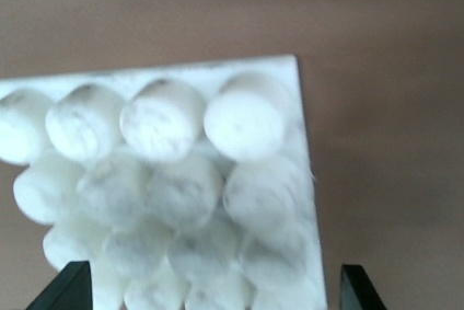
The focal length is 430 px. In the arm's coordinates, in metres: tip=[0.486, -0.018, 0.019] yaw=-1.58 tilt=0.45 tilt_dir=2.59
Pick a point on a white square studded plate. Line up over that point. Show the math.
White square studded plate: at (163, 199)
Spot straight below the gripper: (225, 259)
Offset right in the picture ≈ -0.022 m
Offset up in the picture ≈ 0.027 m
Picture right, in the arm's axes = (cos(yaw), sin(yaw)) = (cos(-1.58), sin(-1.58)) = (-0.009, -1.000)
Picture up, in the arm's axes = (-sin(yaw), cos(yaw)) = (1.000, -0.009)
Move = offset right · picture right + offset up · picture up = -0.022 · (-0.009, -1.000) + 0.027 · (1.000, -0.009) = (0.027, 0.022) m
Goal = tip + move = (0.486, -0.018) + (0.027, 0.022) = (0.513, 0.004) m
Distance to move = √(0.027² + 0.022²) = 0.035 m
Lined up already (within 0.02 m)? 0.035 ≥ 0.02, so no
